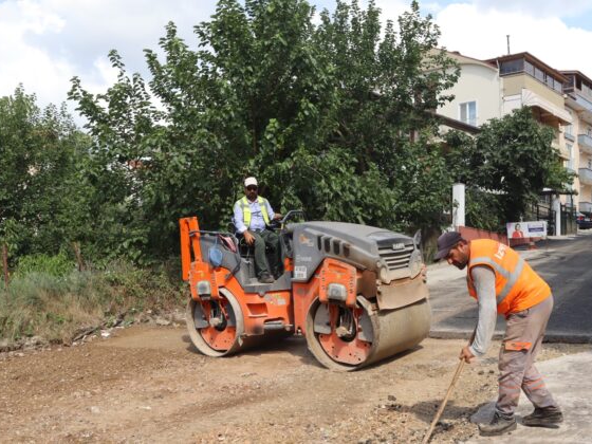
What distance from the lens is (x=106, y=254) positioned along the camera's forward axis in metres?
12.7

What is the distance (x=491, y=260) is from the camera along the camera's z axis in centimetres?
431

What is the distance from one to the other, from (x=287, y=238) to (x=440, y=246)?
10.6 feet

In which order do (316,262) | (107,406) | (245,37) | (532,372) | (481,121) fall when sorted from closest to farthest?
1. (532,372)
2. (107,406)
3. (316,262)
4. (245,37)
5. (481,121)

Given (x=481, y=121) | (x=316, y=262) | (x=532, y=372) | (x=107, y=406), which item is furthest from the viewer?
(x=481, y=121)

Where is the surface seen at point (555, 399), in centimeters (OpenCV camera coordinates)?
(207, 141, 502)

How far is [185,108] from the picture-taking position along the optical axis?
36.8 feet

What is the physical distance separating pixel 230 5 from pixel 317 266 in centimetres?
615

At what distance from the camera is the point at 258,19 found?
11.2m

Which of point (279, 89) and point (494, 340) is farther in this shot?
point (279, 89)

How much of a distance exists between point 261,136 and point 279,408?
6.97m

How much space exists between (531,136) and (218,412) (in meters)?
22.2

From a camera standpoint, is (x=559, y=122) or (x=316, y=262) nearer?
(x=316, y=262)

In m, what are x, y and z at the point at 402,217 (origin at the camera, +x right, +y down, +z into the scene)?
(3.08, -0.14, 18.31)

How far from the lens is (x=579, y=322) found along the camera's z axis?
326 inches

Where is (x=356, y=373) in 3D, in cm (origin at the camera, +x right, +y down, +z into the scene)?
(63, 158, 656)

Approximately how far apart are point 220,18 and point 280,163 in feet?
9.00

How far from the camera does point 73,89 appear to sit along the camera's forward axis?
11100mm

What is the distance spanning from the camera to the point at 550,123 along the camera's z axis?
1682 inches

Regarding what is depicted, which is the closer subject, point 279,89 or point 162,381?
point 162,381

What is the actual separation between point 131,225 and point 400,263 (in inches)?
265

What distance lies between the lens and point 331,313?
6894mm

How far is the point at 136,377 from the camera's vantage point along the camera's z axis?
6944mm
